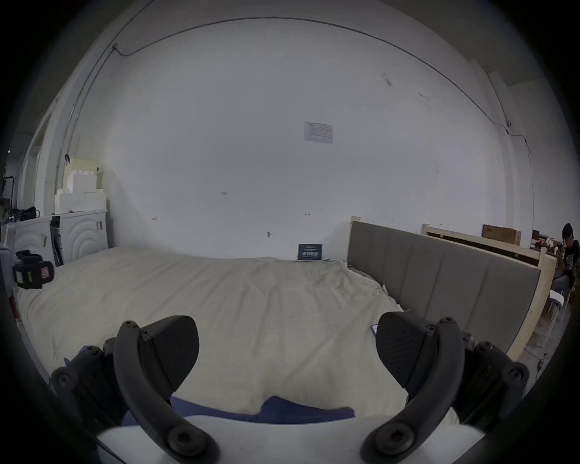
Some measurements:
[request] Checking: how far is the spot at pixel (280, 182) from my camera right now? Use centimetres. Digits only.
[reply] 118.6
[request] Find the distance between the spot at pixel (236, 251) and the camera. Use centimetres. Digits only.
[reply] 122.4
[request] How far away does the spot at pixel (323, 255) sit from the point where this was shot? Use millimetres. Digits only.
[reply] 1282
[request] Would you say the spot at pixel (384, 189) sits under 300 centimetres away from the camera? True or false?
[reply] True.
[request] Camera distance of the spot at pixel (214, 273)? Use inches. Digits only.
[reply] 33.6
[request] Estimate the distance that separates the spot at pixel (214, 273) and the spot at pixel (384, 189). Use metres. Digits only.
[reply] 1.376
